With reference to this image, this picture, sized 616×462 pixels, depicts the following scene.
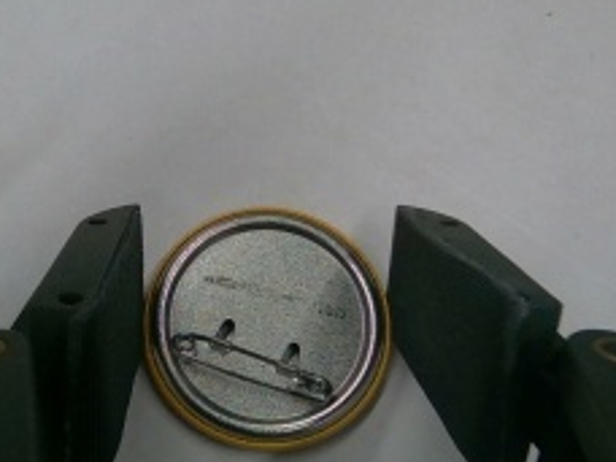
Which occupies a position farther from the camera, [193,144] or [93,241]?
[193,144]

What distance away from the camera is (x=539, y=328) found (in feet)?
0.24

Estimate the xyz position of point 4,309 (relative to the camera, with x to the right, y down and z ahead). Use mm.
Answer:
(-56, 14, 102)

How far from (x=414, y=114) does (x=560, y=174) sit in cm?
3.3

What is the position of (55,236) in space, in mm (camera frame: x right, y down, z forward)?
(-49, 1, 109)

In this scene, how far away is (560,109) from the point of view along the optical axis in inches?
5.47

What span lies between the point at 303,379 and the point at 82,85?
0.255ft

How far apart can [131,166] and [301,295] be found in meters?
0.04

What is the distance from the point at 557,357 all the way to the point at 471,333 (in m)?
0.01

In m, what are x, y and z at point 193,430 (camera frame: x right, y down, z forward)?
(-0.020, 0.035, 0.098)

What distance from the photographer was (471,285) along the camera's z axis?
0.265 ft

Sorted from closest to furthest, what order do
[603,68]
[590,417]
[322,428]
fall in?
[590,417] → [322,428] → [603,68]

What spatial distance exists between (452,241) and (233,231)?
0.04 metres

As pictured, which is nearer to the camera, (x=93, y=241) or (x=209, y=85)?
(x=93, y=241)

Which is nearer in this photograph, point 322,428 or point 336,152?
point 322,428

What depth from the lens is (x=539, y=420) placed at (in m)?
0.07

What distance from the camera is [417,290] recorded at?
94 mm

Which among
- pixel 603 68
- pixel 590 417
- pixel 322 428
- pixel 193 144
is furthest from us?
pixel 603 68

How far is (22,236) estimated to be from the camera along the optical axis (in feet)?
0.35

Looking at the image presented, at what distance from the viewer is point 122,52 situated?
0.417ft

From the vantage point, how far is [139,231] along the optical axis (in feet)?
0.31

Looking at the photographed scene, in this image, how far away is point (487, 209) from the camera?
0.412 ft

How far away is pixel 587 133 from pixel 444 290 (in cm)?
7.2
